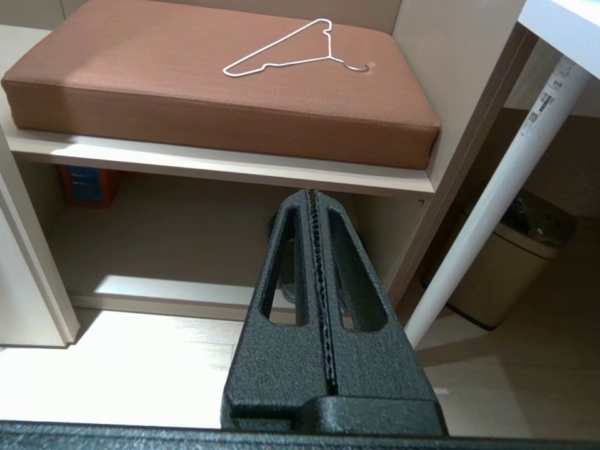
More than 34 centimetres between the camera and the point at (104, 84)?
Yes.
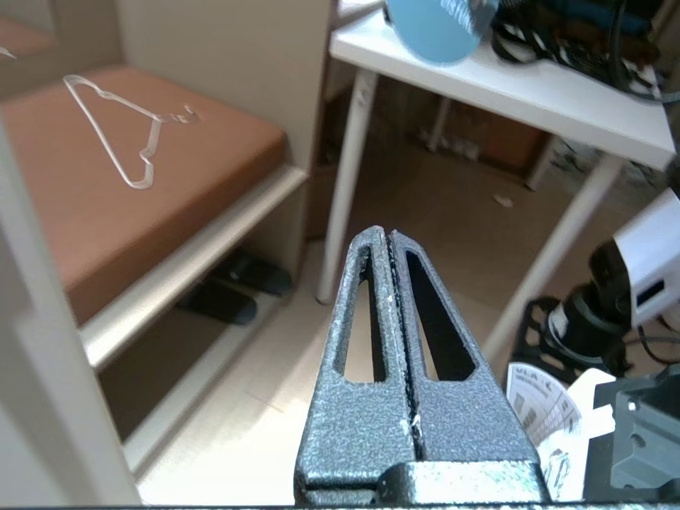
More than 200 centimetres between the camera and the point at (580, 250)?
No.
